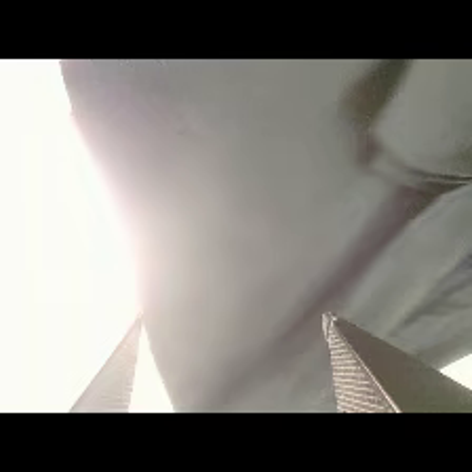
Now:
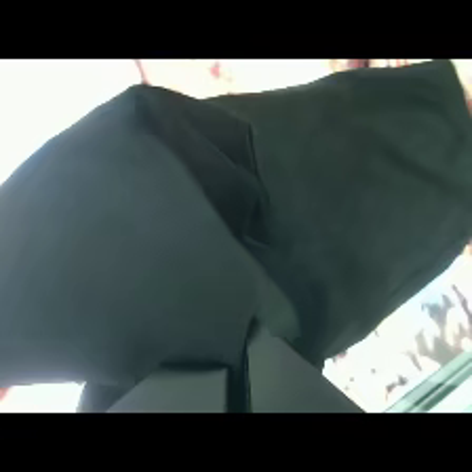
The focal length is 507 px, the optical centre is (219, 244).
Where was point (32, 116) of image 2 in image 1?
out of view
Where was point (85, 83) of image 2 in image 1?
out of view
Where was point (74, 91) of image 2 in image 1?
out of view
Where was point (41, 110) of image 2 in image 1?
out of view
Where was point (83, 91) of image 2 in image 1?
out of view
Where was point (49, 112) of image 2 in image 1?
out of view
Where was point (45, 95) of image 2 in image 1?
out of view
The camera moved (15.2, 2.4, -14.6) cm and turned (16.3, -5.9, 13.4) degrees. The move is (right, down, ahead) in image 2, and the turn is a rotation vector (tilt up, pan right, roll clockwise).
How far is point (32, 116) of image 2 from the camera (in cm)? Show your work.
Same point in image 1: out of view, so can't triangulate
Depth by eye ≈ 41.7 cm
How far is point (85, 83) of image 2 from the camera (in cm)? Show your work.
Same point in image 1: out of view, so can't triangulate
Depth by eye ≈ 43.9 cm
